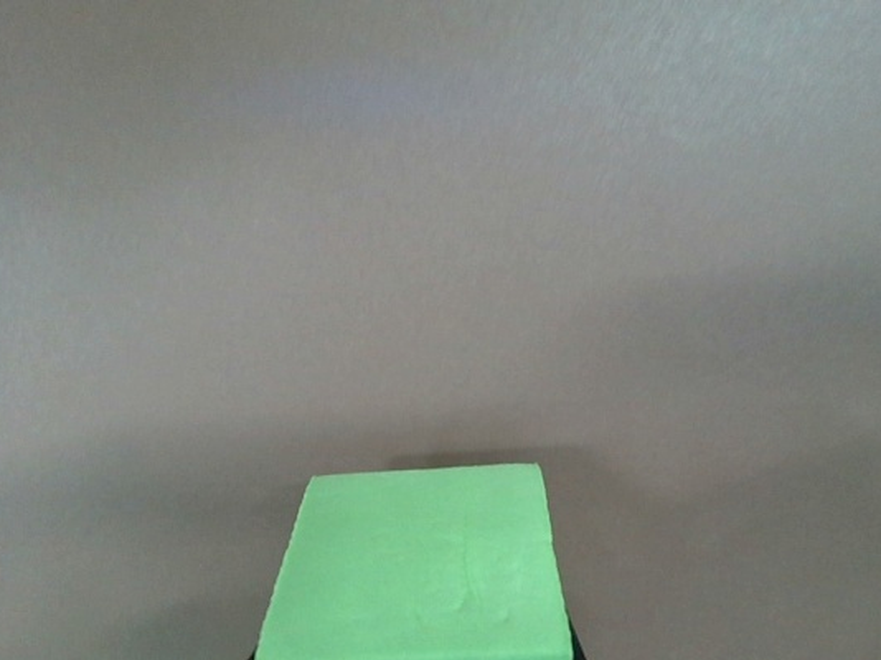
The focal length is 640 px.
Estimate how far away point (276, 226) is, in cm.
18.0
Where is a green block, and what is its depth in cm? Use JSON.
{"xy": [414, 659], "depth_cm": 11.5}
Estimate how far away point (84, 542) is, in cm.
20.2
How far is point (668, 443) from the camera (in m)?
0.19
